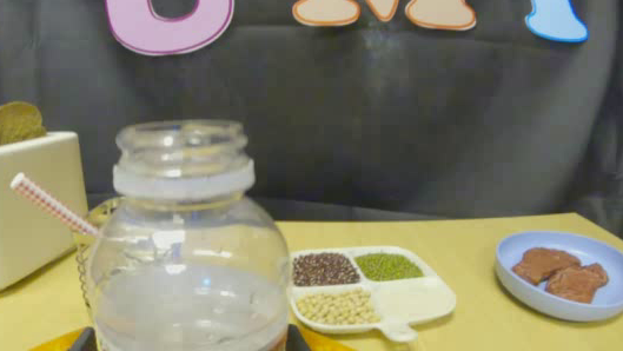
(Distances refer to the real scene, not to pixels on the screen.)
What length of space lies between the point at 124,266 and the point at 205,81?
1.963 feet

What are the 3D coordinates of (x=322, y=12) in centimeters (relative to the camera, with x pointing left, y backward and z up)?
(-3.4, -59.9, 31.0)

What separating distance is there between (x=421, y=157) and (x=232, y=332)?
23.42 inches

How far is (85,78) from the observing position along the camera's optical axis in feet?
2.112

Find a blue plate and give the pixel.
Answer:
[598, 296]

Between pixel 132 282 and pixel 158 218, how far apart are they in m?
0.022

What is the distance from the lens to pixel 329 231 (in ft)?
1.596

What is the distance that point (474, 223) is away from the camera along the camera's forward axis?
1.730 feet

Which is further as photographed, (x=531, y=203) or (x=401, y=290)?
(x=531, y=203)

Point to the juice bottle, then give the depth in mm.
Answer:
[189, 302], 94 mm

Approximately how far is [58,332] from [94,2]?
692 mm

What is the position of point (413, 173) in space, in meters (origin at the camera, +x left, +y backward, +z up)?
(-0.179, -0.653, 0.004)

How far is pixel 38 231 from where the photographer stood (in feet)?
1.145

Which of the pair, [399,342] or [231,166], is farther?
[399,342]

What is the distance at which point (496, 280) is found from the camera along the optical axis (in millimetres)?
356

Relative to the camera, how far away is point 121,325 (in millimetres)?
91

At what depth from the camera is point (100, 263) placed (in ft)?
0.323

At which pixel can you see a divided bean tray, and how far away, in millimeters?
(422, 302), 303 millimeters

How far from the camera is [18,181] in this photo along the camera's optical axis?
20.6 cm

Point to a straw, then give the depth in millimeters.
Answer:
(53,205), 226 millimeters
